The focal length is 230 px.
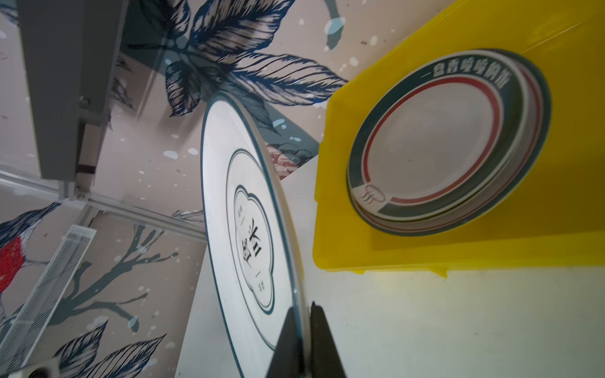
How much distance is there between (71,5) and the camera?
17.2cm

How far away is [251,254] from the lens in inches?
6.25

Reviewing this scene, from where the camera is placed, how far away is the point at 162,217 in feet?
2.662

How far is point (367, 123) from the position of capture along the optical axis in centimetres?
31.5

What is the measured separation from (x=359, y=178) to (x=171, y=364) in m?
0.820

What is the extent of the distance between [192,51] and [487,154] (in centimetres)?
41.4

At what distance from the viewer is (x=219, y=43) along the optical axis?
0.351 metres

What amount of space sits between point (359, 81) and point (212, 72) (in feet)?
0.824

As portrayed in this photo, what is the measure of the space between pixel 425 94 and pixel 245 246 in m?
0.255

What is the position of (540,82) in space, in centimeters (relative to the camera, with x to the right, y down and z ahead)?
(18.2, -7.6, 17.0)

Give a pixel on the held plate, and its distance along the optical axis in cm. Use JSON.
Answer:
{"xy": [243, 234], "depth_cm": 16.8}

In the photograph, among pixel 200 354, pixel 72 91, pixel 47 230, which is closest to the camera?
pixel 72 91

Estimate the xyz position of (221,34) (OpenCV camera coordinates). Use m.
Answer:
(-0.121, -0.217, 0.341)

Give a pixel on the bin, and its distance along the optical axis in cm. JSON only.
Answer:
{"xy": [402, 252], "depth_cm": 18.1}

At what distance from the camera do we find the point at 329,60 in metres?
0.362

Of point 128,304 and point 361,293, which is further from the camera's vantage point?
point 128,304

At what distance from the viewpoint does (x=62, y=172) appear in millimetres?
343

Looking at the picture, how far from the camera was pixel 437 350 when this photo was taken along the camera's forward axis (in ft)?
0.718

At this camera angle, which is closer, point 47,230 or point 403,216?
point 403,216
